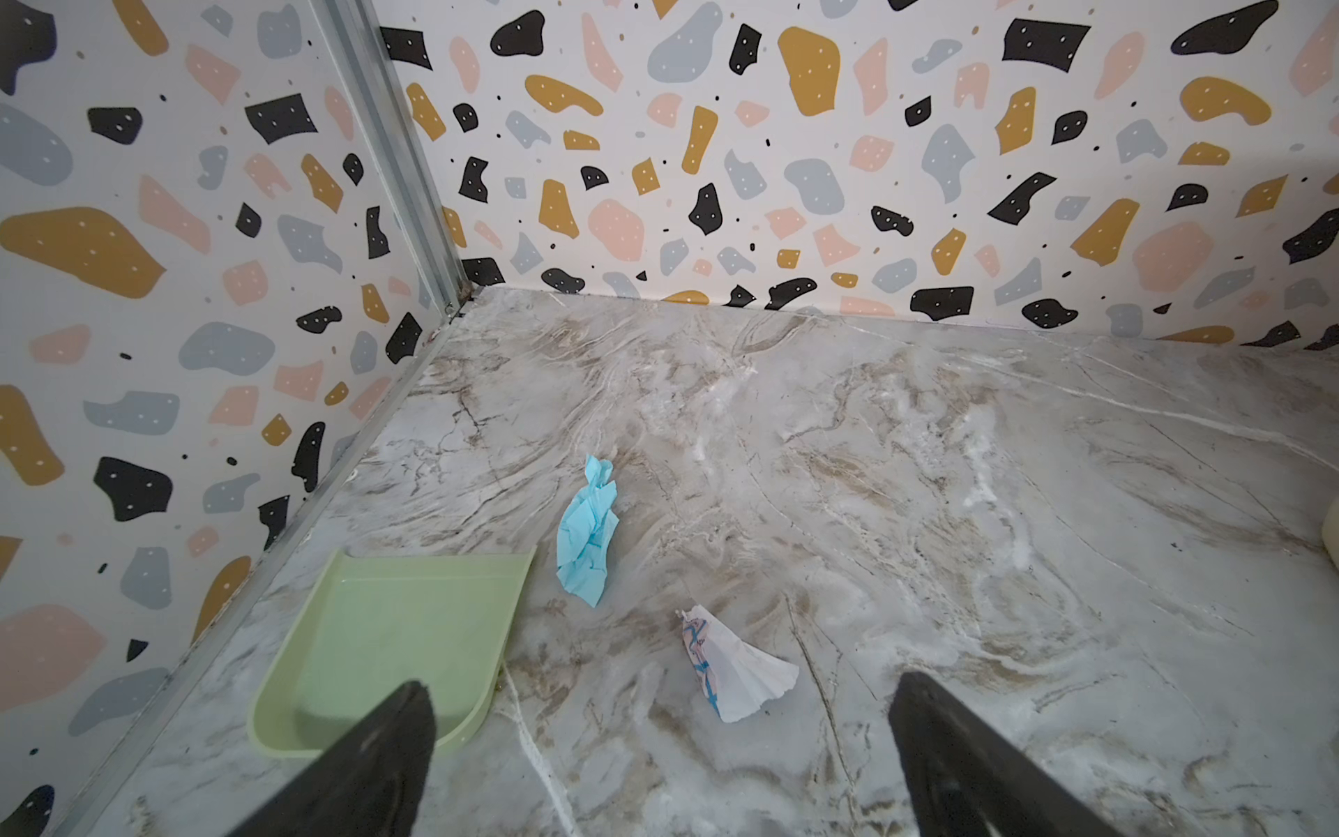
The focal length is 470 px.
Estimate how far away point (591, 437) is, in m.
0.37
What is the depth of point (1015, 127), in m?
0.37
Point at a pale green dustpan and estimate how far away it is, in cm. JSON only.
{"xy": [397, 620], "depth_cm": 28.3}
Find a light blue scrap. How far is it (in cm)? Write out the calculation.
Location: (588, 524)
Opposite edges: (559, 524), (612, 536)
Span in the image = sqrt((612 - 559)^2 + (536 - 524)^2) = 54 px
Actual span ≈ 3.6 cm
Depth = focal length * actual span / span in the image = 470 * 3.6 / 54 = 31.3 cm
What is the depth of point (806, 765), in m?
0.23
